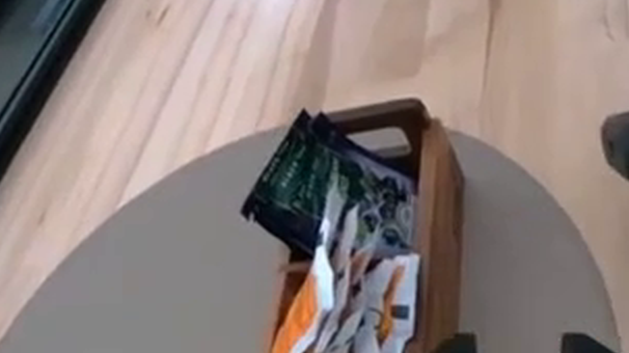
What's the range from the camera to the spot at [266, 36]? Answer: Depth: 56.0 cm.
How far into the scene is the wooden tray located at [436, 202], counting from the camera? Answer: 32.0 cm from the camera.
Pick the nearer of the spot at [177, 239] and the spot at [231, 341]. Answer: the spot at [231, 341]
What's the camera's distance to the spot at [69, 289]? Answer: Approximately 46.4 cm.
depth from camera for the spot at [530, 310] Answer: It's about 30.6 cm away.
What is the Euclidean distance between the wooden tray located at [436, 202] and the spot at [231, 341]? Answer: It's about 14.1 cm.
What's the distance between the spot at [389, 187] and the spot at [530, 310]? Answer: About 9.5 cm.
